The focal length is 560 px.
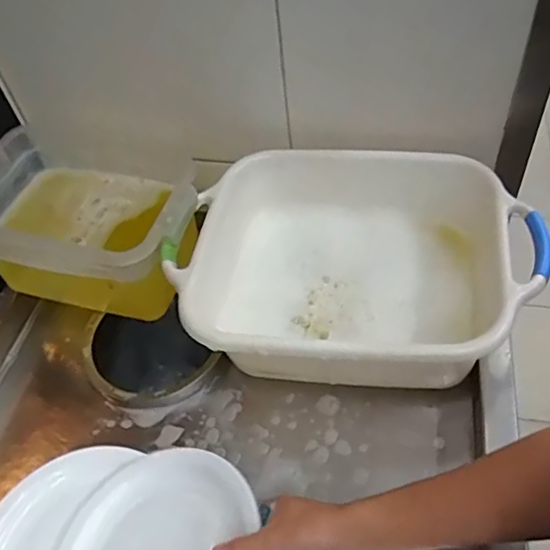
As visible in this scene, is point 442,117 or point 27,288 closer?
point 442,117

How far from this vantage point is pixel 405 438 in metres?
0.690

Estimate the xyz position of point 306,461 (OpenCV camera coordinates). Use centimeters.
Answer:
(4.0, 21.9, 66.5)

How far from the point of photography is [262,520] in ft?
1.866

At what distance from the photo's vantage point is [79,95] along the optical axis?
83.4 centimetres

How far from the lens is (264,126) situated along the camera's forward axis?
86.5 centimetres

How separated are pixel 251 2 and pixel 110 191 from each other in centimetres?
32.4

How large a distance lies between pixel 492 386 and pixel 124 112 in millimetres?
645

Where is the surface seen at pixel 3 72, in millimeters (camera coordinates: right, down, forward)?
(-367, -279, 809)

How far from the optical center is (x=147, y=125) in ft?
2.846

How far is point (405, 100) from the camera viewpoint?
72.0cm

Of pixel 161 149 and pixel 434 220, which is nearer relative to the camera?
pixel 434 220

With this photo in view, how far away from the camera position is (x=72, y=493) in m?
0.666

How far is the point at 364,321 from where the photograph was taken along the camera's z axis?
696mm

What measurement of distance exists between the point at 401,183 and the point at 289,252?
0.181 m

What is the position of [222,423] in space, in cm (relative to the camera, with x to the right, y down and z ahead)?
(-6.2, 18.3, 71.4)

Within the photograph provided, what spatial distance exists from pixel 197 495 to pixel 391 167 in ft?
1.540

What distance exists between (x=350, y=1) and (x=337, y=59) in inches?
3.71

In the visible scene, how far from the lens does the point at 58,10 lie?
749mm

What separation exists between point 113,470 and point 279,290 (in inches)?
11.20

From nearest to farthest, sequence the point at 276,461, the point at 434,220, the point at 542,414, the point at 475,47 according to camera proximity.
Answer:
the point at 475,47
the point at 276,461
the point at 434,220
the point at 542,414

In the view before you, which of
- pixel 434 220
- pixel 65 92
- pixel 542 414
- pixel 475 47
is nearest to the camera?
pixel 475 47

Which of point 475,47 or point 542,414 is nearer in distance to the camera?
point 475,47
